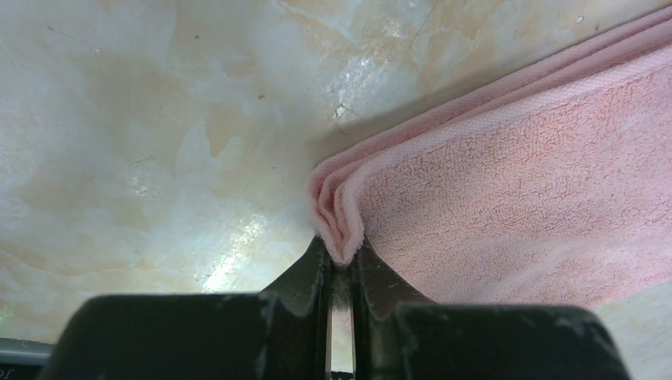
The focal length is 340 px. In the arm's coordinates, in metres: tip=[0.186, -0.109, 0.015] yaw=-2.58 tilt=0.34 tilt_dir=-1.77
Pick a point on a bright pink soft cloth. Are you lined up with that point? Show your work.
Bright pink soft cloth: at (505, 195)
Spot straight below the gripper: (337, 220)
Error right in the picture ≈ 0.074 m
Error up in the picture ≈ 0.011 m
Picture right, in the arm's axes = (cos(yaw), sin(yaw)) = (cos(-2.58), sin(-2.58)) = (-0.846, -0.533)
Picture up, in the arm's axes = (-sin(yaw), cos(yaw)) = (0.533, -0.846)
Move = error right × picture right + error up × picture up = 0.074 × (-0.846, -0.533) + 0.011 × (0.533, -0.846) = (-0.057, -0.049) m
Goal = tip + move = (0.186, -0.109) + (-0.057, -0.049) = (0.129, -0.158) m
Length of the move = √((-0.057)² + (-0.049)²) = 0.075 m
Lined up (within 0.02 m)? 0.075 ≥ 0.02, so no
